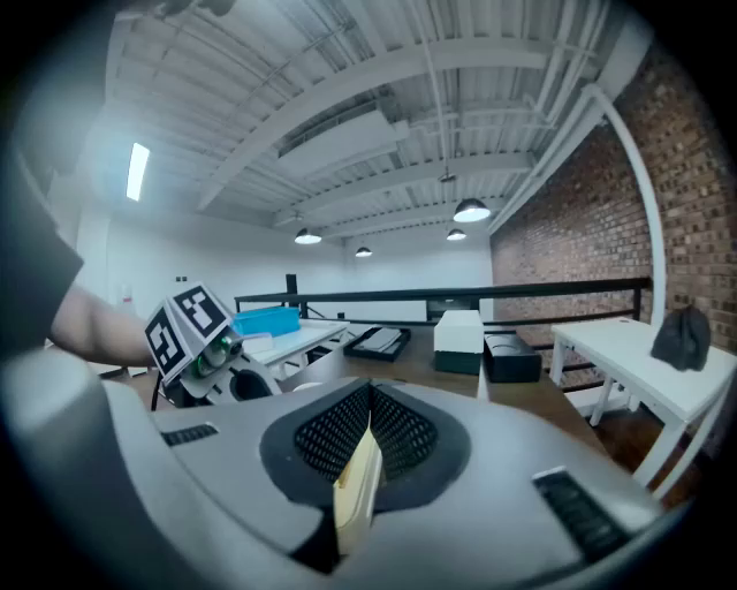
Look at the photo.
The depth at the spot at pixel x=237, y=262 is 3.12 m.
The depth at the spot at pixel x=227, y=258 is 2.94 m.
The depth at the spot at pixel x=255, y=235 is 3.45 m.
The depth at the spot at pixel x=456, y=233 is 4.18 m.
The depth at the spot at pixel x=386, y=317 is 4.89 m.
The depth at the spot at pixel x=408, y=263 is 5.12 m.
